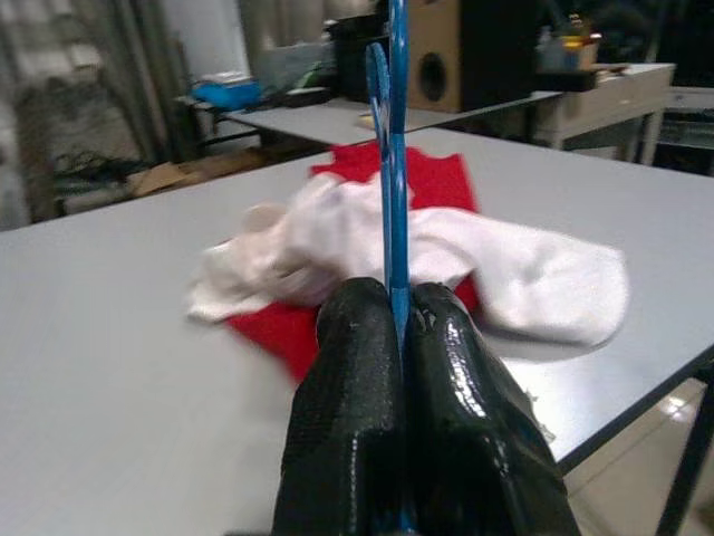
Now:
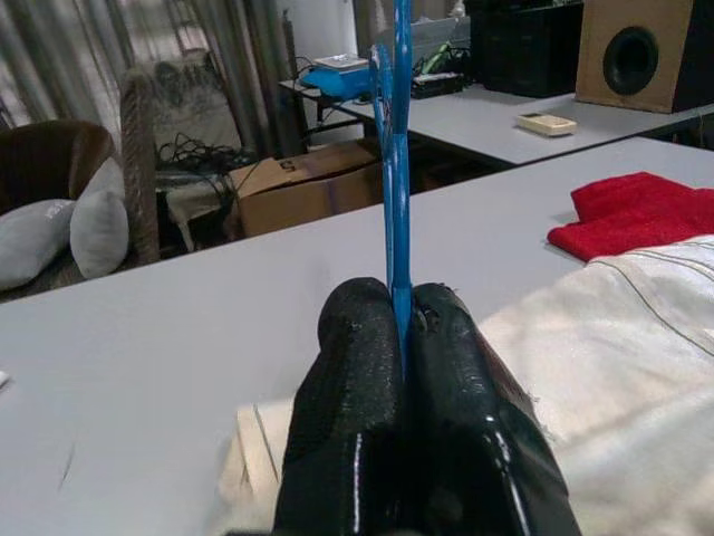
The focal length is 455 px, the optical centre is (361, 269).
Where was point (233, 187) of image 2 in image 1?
[132, 188]
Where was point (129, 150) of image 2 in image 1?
[25, 153]
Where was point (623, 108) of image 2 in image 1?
[434, 111]
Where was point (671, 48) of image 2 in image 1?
[455, 68]
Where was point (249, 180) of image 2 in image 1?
[145, 181]
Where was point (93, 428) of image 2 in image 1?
[36, 291]
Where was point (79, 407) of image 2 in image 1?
[24, 285]
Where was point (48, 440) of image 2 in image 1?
[6, 298]
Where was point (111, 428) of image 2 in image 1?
[48, 289]
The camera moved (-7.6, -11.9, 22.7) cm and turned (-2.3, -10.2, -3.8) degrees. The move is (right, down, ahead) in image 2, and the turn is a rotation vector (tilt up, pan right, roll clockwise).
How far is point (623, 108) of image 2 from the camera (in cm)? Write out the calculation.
Match in image 1: (434, 111)
Lens distortion: small
Without the rotation = (434, 111) rotated by (2.3, 10.2, 3.8) degrees = (534, 90)
Parallax in x = 534 - 623 = -89 px
Pixels from centre = 534 - 361 = 173 px
Depth = (focal length * move right - pixels from centre * move ahead) / parallax = (455 * (-7.6) - 173 * 22.7) / (-89) = (-3458 - 3927.1) / (-89) = -7385.1 / (-89) = 83.0 cm
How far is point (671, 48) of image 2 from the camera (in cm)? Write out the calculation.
Match in image 1: (455, 68)
Lens distortion: small
Without the rotation = (455, 68) rotated by (2.3, 10.2, 3.8) degrees = (562, 43)
Parallax in x = 562 - 671 = -109 px
Pixels from centre = 562 - 361 = 201 px
Depth = (focal length * move right - pixels from centre * move ahead) / parallax = (455 * (-7.6) - 201 * 22.7) / (-109) = (-3458 - 4562.7) / (-109) = -8020.7 / (-109) = 73.6 cm
